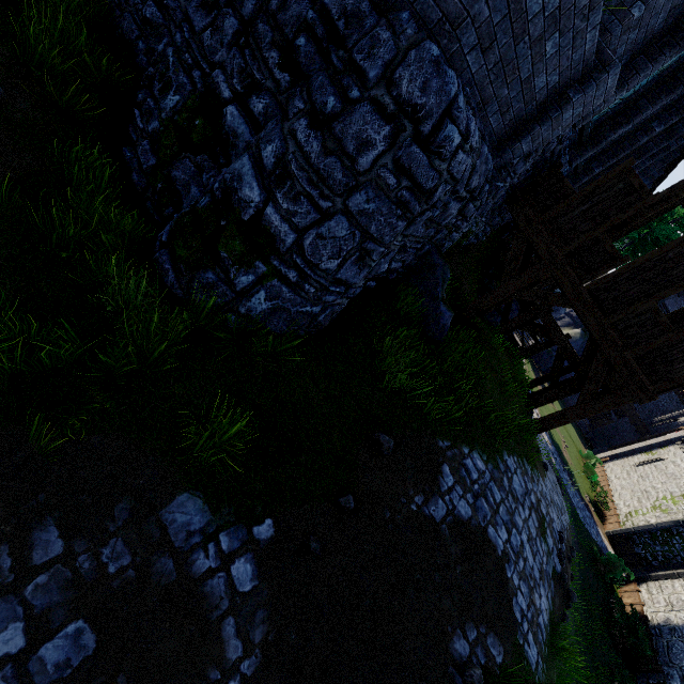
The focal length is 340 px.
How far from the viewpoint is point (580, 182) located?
43.8 feet

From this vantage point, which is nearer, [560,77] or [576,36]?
[576,36]

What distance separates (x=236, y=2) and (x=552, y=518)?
457 inches

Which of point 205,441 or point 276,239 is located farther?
point 276,239

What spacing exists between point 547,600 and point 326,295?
23.3 feet

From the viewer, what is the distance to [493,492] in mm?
6238

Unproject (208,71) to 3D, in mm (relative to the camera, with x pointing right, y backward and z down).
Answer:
(-2027, -5211, -4128)

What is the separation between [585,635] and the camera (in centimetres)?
1359

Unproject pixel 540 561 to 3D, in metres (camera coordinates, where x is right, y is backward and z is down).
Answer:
(3.85, -6.64, 4.26)

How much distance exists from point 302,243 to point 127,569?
3.83m

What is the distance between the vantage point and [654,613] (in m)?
18.0

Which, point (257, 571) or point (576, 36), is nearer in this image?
point (257, 571)

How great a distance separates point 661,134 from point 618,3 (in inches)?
421

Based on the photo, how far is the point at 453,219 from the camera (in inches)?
272

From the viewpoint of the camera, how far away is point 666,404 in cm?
4341

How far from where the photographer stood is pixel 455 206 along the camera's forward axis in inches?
247

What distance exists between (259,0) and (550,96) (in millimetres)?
4984

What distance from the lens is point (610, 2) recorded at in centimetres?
657

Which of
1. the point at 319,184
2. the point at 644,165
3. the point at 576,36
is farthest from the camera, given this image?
the point at 644,165

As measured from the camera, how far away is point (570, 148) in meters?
10.8

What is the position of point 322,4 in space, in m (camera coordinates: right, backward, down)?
(-0.25, -4.30, -4.24)

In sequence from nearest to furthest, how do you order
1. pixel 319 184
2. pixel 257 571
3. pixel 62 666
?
1. pixel 62 666
2. pixel 257 571
3. pixel 319 184

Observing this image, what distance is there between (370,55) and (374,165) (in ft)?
3.87
